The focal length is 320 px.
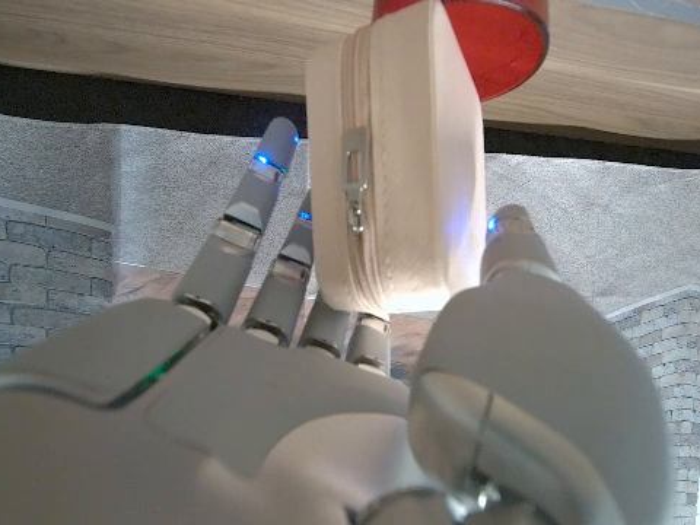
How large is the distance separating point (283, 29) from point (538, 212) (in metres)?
0.41

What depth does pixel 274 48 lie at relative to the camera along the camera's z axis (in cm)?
37.9

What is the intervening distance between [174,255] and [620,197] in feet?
2.19

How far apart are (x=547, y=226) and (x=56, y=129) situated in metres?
0.68

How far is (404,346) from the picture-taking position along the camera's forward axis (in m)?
0.46

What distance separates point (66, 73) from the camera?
1.541 feet

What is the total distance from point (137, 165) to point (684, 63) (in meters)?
0.65

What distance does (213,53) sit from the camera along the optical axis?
0.40 metres

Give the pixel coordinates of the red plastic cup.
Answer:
(463, 37)

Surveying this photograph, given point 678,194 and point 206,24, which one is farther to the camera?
point 678,194

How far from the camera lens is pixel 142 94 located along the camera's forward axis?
18.88 inches

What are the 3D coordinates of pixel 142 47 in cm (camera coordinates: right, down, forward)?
(-23.7, -22.9, 40.1)

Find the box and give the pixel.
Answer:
[395,175]

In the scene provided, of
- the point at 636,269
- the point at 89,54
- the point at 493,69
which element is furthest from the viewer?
the point at 636,269

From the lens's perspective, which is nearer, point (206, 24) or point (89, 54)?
point (206, 24)

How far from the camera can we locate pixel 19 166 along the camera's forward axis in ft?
1.43

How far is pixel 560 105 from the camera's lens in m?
0.44

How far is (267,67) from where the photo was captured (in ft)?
1.36

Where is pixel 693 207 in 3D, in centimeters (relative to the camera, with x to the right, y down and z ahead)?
(57.0, -8.3, 49.1)
